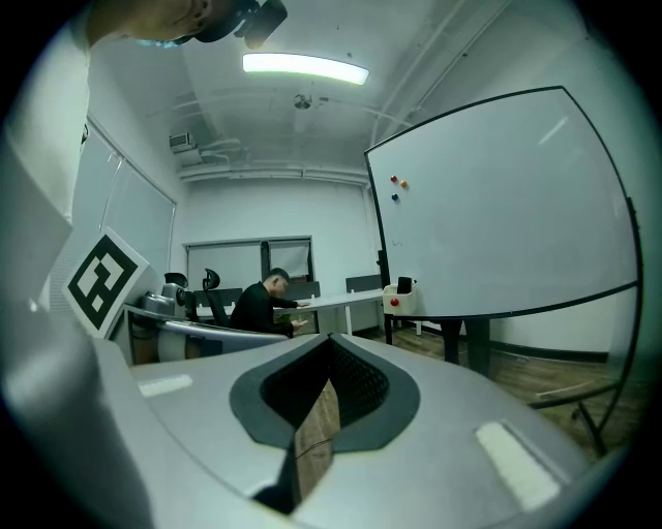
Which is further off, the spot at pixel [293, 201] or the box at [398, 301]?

The spot at pixel [293, 201] is further away.

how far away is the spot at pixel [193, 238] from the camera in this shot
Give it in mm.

2044 mm, roughly.

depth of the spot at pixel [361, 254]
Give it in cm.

272.5 cm from the camera.

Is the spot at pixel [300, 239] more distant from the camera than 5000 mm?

no

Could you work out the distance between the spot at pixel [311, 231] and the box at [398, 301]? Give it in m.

Somewhere around 2.167 m.

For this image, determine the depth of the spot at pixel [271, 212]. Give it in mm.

The depth is 2394 mm.

